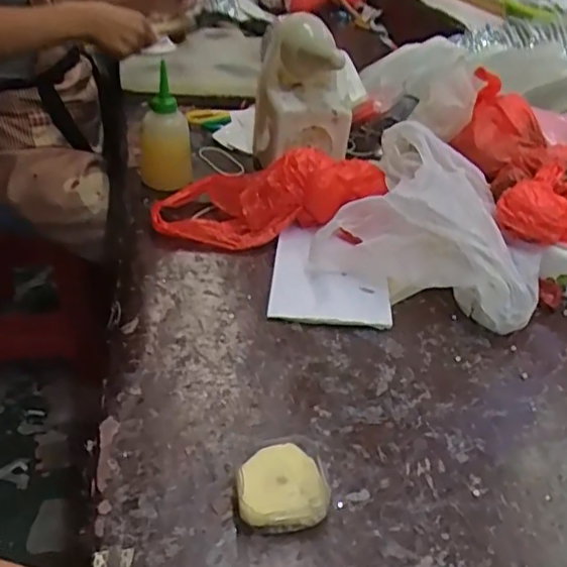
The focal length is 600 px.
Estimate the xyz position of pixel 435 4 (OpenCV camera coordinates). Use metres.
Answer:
(0.399, -0.733, 1.572)

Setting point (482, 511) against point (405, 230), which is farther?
point (405, 230)

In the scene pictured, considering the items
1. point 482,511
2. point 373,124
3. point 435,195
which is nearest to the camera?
point 482,511

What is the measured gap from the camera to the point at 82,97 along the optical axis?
117.6cm

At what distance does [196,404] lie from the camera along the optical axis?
20.01 inches

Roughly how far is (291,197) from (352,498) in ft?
1.191

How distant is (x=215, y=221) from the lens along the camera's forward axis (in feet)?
2.410

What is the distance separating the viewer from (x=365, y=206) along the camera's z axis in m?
0.623

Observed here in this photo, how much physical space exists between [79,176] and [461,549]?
3.138 ft

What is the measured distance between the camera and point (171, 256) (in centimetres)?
67.2

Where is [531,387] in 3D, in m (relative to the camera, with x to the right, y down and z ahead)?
(0.232, 0.098, 0.561)

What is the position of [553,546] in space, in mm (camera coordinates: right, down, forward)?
(194, 189, 430)

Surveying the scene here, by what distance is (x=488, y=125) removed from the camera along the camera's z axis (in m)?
0.781

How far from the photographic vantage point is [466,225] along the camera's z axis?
580mm

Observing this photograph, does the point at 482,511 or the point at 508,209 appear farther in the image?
the point at 508,209

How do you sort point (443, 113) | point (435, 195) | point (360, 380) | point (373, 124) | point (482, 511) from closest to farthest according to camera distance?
point (482, 511), point (360, 380), point (435, 195), point (443, 113), point (373, 124)

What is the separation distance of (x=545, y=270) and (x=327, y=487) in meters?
0.380

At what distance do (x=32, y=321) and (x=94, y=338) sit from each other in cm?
15.8

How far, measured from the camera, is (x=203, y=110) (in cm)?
105.3

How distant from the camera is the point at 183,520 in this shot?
416 mm

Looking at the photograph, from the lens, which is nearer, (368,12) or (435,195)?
(435,195)

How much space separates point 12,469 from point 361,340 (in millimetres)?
971

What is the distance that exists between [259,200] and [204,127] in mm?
305
